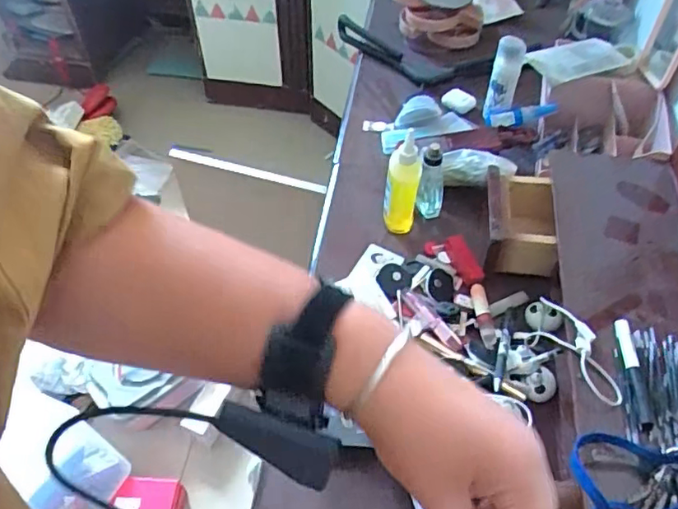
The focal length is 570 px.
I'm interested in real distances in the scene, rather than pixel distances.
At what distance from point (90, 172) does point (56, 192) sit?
27mm

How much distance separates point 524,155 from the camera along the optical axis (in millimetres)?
869

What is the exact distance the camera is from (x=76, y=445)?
1197mm

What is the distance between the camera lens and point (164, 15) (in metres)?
2.033

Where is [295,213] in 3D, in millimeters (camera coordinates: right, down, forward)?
(-74, -69, 970)

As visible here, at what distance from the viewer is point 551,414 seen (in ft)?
2.127

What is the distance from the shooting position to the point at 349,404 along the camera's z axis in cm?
30.1

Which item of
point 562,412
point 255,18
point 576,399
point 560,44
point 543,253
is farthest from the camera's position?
point 255,18

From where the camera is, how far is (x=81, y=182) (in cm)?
31.1

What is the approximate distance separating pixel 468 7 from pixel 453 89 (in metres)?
0.154

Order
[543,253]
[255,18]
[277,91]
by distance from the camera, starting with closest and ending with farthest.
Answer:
[543,253], [255,18], [277,91]

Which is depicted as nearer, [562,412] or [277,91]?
[562,412]

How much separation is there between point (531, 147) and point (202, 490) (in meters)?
0.975

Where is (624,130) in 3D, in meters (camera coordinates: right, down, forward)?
(0.443, -0.192, 0.884)

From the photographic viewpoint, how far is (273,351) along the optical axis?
0.311m

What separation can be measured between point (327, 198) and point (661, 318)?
18.91 inches

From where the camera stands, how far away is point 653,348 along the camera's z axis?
23.48 inches

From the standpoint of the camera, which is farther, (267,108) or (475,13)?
(267,108)

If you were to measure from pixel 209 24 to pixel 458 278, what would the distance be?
139.3cm

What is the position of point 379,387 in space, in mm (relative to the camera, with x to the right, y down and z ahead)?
(21, 69, 298)

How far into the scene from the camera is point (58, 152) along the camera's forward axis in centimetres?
31.2

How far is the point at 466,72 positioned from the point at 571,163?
0.330 m

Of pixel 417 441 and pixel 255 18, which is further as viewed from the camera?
pixel 255 18
